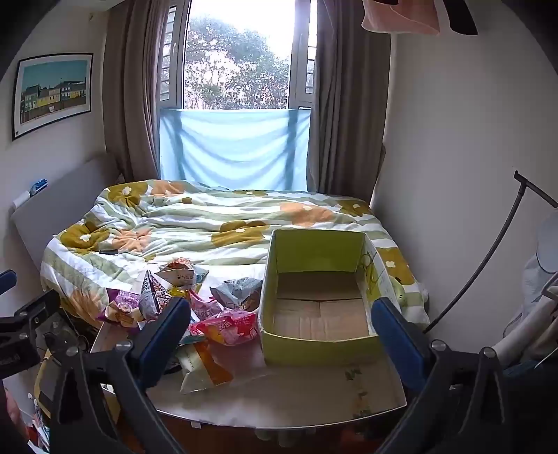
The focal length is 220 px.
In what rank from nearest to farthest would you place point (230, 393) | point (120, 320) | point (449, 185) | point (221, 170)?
point (230, 393), point (120, 320), point (449, 185), point (221, 170)

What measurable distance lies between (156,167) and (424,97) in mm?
2084

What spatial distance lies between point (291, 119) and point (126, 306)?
5.640ft

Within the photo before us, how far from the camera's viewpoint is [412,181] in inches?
44.87

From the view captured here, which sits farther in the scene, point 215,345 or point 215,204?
point 215,204

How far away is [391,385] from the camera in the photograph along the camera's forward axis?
326 mm

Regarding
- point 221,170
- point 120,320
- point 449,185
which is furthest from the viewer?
point 221,170

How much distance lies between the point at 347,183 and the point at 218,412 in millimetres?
1804

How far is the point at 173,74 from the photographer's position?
1.263m

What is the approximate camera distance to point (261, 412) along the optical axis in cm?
29.6

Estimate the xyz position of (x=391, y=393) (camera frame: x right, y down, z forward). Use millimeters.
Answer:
(232, 322, 311)

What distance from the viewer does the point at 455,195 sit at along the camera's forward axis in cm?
75.1

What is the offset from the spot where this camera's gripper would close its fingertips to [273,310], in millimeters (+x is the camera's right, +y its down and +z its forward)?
(-15, 142, 378)

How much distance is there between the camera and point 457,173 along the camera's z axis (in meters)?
0.729

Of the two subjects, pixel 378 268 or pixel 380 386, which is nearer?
pixel 380 386

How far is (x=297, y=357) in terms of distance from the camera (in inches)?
13.84

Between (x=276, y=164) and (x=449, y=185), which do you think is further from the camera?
(x=276, y=164)

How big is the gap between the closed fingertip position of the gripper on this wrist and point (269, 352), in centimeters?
28.4

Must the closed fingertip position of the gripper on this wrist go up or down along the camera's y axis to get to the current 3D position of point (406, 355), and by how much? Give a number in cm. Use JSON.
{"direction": "down", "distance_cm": 1.8}

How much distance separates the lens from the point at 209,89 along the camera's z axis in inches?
55.71

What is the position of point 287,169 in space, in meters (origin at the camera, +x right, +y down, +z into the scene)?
(0.067, -0.599, 1.832)

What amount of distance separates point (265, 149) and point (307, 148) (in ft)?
1.184

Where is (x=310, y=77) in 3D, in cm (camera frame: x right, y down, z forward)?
(25.2, -131.6, 139.1)

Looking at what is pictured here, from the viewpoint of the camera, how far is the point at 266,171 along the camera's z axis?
182.7 centimetres

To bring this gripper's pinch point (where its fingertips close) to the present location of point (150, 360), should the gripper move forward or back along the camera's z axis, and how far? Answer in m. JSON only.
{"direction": "back", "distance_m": 0.065}

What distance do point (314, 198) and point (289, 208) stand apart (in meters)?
0.312

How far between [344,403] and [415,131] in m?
1.432
